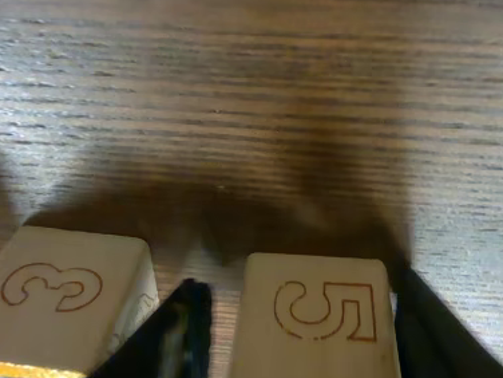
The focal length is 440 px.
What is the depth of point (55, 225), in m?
0.10
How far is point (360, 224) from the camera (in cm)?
8.8
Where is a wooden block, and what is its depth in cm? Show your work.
Location: (315, 331)
Opposite edges: (240, 320), (392, 320)
Size in the image = 392 - 240 = 152 px
Actual size ≈ 2.7 cm
Depth = focal length × actual size / size in the image = 440 × 2.7 / 152 = 7.8 cm
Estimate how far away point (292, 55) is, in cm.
6.8
